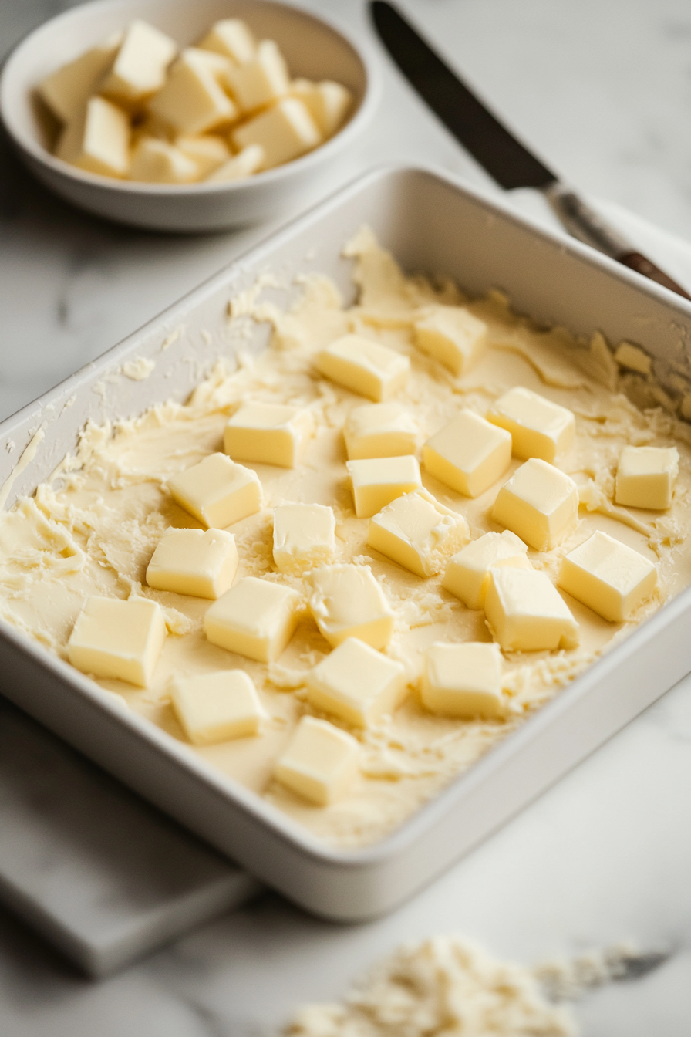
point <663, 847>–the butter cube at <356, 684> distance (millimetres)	96
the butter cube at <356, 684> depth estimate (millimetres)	499
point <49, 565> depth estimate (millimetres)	548
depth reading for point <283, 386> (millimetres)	615
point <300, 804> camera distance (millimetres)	482
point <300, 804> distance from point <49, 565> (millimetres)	120
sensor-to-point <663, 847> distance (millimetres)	492
